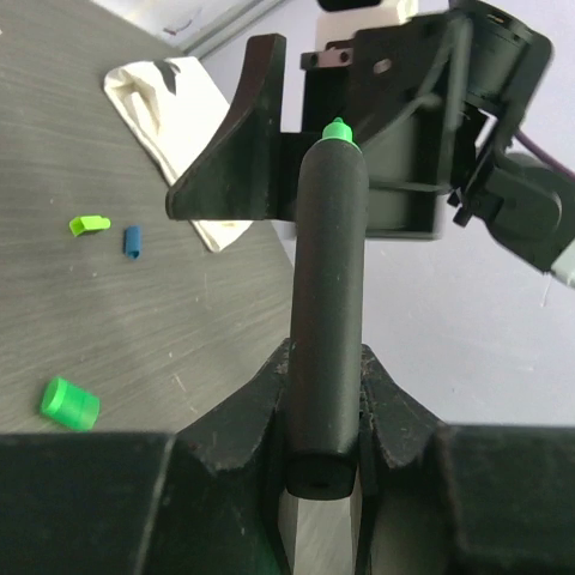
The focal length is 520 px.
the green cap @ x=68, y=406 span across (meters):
0.023
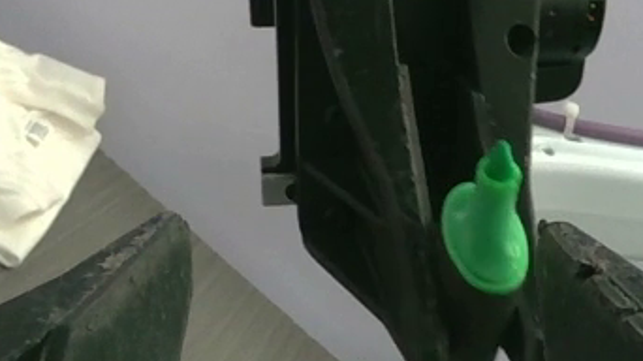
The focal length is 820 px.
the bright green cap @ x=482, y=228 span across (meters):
0.015
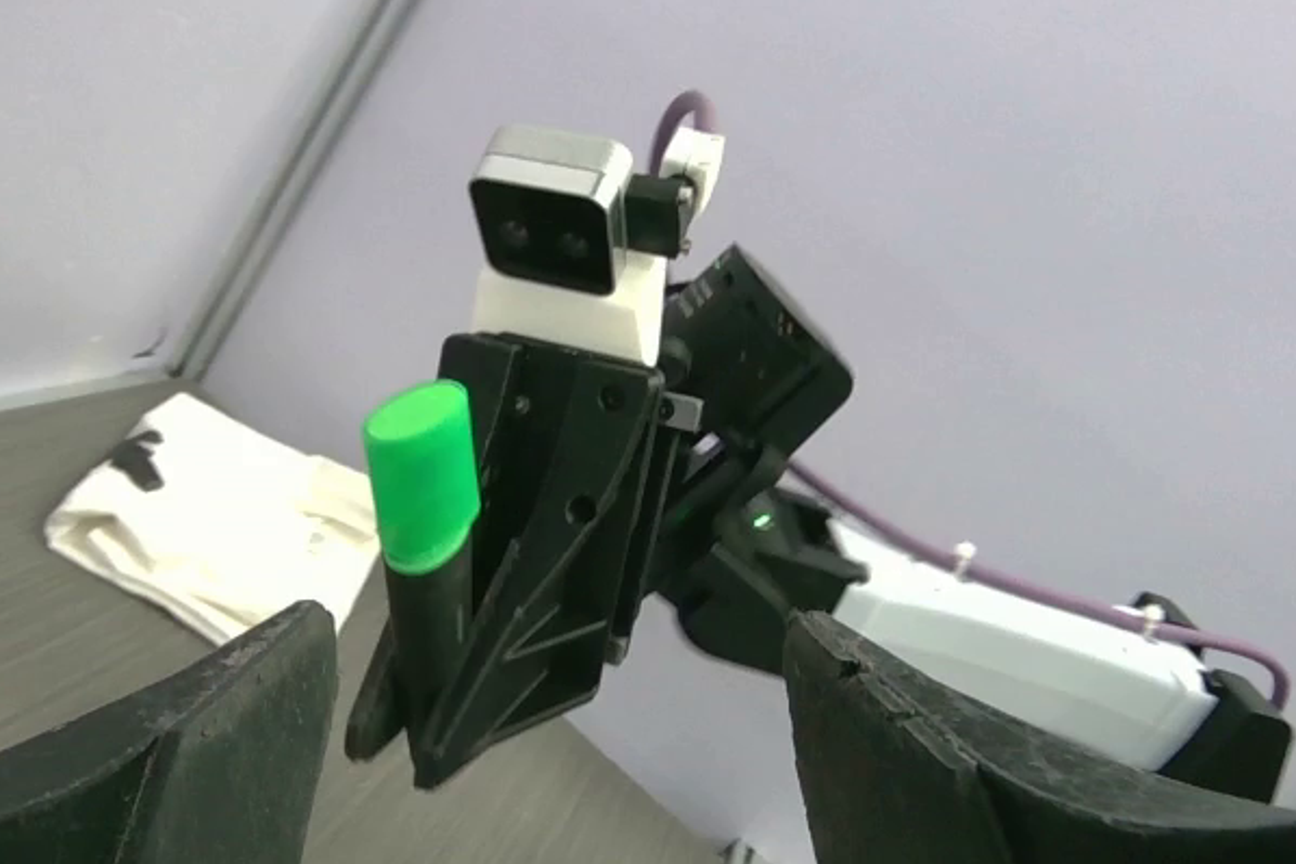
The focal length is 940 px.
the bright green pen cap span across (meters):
0.022
